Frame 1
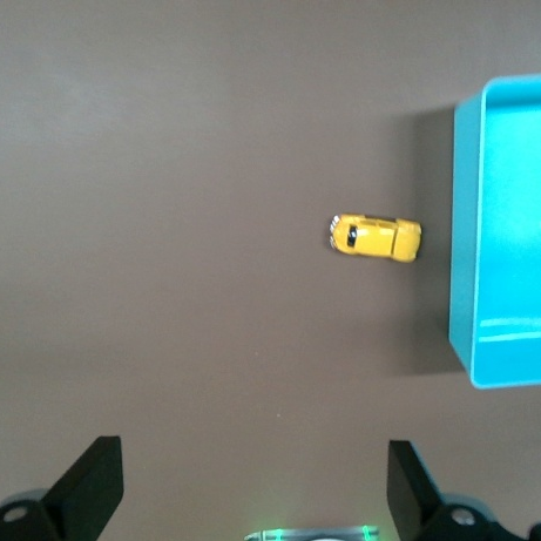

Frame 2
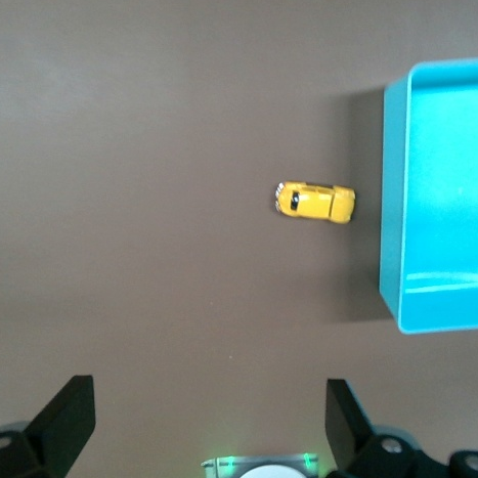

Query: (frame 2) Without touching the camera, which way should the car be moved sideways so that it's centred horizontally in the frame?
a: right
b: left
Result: b
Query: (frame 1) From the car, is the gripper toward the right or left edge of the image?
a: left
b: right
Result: a
